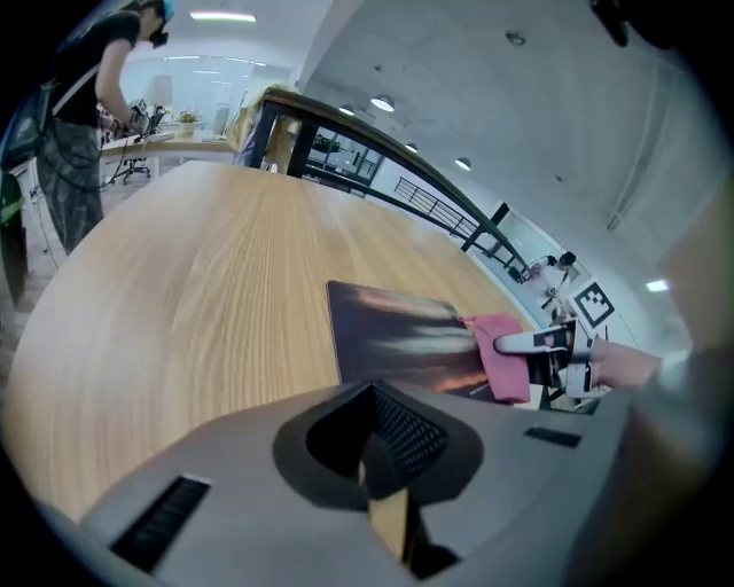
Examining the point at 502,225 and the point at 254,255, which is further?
the point at 502,225

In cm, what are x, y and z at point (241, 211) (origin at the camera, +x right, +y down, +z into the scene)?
(-19.7, -12.8, 22.0)

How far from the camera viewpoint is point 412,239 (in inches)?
20.21

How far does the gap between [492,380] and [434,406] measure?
0.201 m

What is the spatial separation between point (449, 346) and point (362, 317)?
12.5 cm

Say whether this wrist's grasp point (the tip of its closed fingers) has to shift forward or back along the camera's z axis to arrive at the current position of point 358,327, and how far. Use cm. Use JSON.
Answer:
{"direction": "forward", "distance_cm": 6.0}

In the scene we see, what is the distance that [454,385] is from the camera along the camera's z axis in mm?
166

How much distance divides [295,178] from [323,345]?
0.569 meters

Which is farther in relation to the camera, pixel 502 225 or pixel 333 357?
pixel 502 225

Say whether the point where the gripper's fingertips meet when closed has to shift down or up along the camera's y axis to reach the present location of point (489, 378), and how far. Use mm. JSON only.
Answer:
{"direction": "down", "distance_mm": 66}

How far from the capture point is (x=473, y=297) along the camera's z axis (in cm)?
40.4

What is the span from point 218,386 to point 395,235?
46.4cm

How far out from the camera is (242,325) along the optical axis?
0.385ft

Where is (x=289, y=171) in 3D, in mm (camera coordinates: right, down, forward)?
(-293, -460, 537)

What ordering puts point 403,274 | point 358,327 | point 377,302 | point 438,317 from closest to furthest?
point 358,327, point 377,302, point 438,317, point 403,274

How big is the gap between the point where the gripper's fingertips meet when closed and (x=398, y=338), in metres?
0.077

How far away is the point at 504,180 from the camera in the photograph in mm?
3556

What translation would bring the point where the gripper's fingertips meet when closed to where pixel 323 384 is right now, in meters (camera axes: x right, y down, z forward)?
(-0.040, 0.014, 0.007)

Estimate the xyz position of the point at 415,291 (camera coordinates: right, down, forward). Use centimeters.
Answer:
(8.0, -0.2, 27.8)

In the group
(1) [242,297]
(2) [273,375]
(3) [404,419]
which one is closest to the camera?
(3) [404,419]

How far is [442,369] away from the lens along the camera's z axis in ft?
0.580

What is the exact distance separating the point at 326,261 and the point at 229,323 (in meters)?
0.141

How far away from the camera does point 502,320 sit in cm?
23.4

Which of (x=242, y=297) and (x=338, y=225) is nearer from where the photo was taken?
(x=242, y=297)

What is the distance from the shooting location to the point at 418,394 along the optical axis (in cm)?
8.3

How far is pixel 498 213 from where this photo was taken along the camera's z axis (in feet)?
14.367

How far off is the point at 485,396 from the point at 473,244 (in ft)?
4.751
